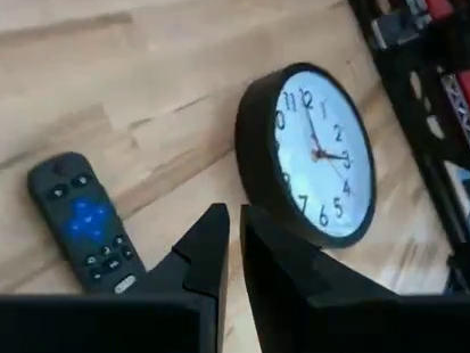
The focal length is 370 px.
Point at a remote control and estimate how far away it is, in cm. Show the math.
Pixel: (69, 196)
Edge pixels: (57, 241), (114, 210)
Apparent size = sqrt((114 - 57)^2 + (241 - 210)^2) = 65 px
True size: about 4.4 cm
Depth = focal length * true size / apparent size = 370 * 4.4 / 65 = 25.0 cm
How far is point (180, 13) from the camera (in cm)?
42.2
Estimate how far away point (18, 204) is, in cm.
25.1
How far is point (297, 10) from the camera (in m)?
0.600
